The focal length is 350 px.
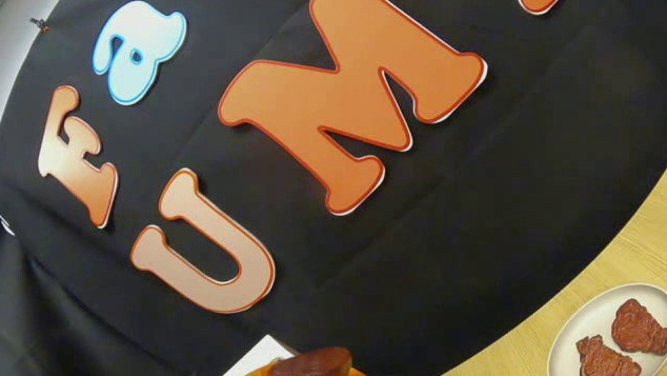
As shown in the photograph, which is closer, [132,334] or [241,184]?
[241,184]

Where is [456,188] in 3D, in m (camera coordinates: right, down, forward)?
(0.200, -0.002, 0.524)

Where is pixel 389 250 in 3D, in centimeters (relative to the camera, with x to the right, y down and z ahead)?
(9.8, 12.0, 56.6)

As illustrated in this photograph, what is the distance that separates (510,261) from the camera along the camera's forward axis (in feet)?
1.78

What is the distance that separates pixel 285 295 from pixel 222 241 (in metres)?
0.17

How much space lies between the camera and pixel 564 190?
49.6 cm

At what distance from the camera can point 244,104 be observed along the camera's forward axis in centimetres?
52.6

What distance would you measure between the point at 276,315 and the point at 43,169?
2.379ft

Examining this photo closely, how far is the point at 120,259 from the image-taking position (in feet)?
2.17

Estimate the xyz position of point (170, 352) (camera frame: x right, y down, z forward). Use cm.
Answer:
(-41.2, 48.0, 69.8)

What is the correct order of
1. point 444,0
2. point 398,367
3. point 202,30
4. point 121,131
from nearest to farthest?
point 444,0 → point 202,30 → point 121,131 → point 398,367

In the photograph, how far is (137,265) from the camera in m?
0.66

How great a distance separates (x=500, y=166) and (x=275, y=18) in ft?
1.50

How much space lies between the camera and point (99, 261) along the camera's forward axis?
67.3 cm

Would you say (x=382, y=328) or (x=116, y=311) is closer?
(x=382, y=328)

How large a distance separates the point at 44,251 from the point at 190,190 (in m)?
0.59

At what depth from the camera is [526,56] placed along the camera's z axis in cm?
45.0

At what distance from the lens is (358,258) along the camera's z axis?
1.900ft

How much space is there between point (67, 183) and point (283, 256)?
570 millimetres

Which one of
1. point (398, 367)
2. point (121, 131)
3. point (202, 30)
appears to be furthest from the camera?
point (398, 367)

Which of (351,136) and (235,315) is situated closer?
(351,136)

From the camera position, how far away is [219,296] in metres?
0.65

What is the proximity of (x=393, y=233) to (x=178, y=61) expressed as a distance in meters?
0.52
